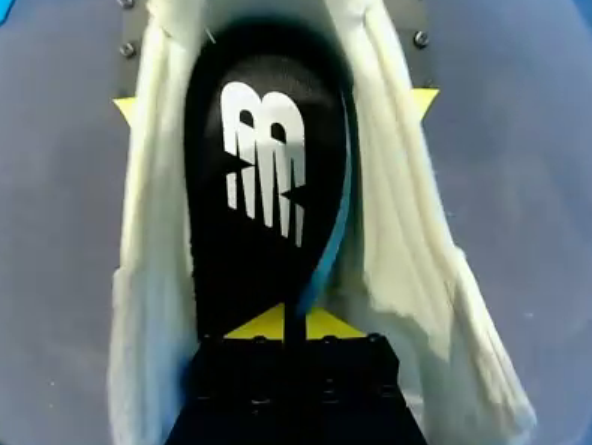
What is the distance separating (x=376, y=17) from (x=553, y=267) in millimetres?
202

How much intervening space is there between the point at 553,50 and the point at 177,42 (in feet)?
0.910

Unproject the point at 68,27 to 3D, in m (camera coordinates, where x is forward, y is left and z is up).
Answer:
(0.153, 0.169, 0.135)

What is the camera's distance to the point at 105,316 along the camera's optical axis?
0.496 ft

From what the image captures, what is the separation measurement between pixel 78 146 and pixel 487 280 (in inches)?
9.96

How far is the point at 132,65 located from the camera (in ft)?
0.295

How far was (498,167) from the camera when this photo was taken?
0.161 m

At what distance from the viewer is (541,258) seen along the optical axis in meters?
0.160

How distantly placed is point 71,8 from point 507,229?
0.343 m

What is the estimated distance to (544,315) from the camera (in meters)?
0.159

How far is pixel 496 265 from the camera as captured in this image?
6.26 inches

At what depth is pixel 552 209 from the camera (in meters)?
0.161

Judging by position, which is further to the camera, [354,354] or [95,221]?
[95,221]

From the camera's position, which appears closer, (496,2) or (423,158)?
(423,158)

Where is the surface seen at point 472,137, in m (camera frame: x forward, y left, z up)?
(0.160, -0.104, 0.047)

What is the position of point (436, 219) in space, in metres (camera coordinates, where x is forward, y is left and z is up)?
(0.068, -0.032, 0.000)

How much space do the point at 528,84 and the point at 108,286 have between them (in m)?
0.298

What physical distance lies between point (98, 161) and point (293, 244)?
5.02 inches

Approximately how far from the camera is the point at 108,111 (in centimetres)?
15.4

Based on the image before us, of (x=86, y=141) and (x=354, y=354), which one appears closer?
(x=354, y=354)

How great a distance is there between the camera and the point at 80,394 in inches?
5.83
